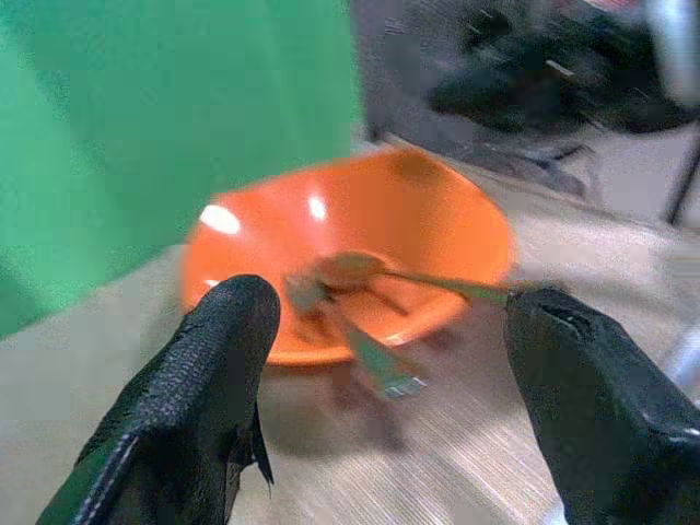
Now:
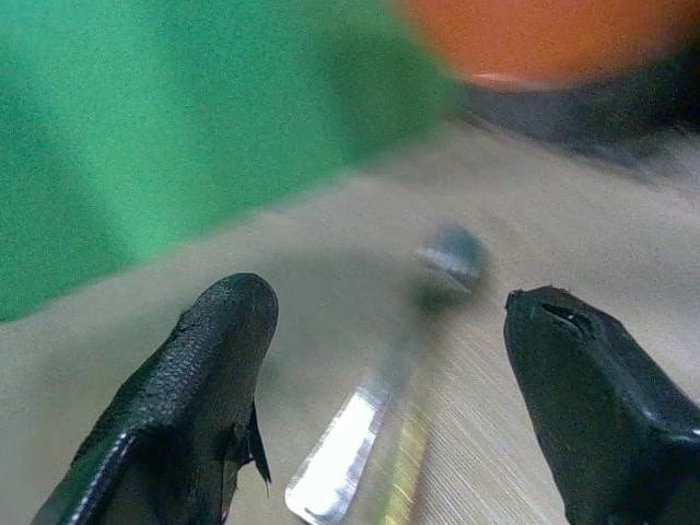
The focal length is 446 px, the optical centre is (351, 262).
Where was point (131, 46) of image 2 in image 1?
[18, 97]
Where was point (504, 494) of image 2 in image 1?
[426, 493]
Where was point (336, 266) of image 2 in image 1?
hidden
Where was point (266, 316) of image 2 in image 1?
on the gripper
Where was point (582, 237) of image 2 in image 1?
hidden
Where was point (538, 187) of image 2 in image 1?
hidden
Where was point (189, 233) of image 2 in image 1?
[108, 277]
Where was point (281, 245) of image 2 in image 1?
hidden
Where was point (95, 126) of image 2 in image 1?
out of view
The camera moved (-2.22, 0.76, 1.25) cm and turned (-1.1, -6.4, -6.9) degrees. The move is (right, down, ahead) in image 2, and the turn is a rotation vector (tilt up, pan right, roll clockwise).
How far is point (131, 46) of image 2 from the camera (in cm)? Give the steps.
Same point in image 1: (18, 97)
Lens distortion: small
With the camera's turn undone = (18, 97) rotated by (1.1, 6.4, 6.9) degrees = (108, 65)
Shift in x = 108 − 131 = -23 px
Pixels from centre = 108 − 351 = -243 px
Depth = (focal length × move right − pixels from centre × move ahead) ÷ shift = (446 × (-2.22) − (-243) × 1.25) ÷ (-23) = (-990.12 − (-303.75)) ÷ (-23) = -686.37 ÷ (-23) = 29.8 cm
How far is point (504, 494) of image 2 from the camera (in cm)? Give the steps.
Same point in image 1: (426, 493)
Lens distortion: small
With the camera's turn undone = (426, 493) rotated by (1.1, 6.4, 6.9) degrees = (449, 498)
Shift in x = 449 − 504 = -55 px
Pixels from centre = 449 − 351 = 98 px
Depth = (focal length × move right − pixels from centre × move ahead) ÷ shift = (446 × (-2.22) − 98 × 1.25) ÷ (-55) = (-990.12 − 122.5) ÷ (-55) = -1112.62 ÷ (-55) = 20.2 cm
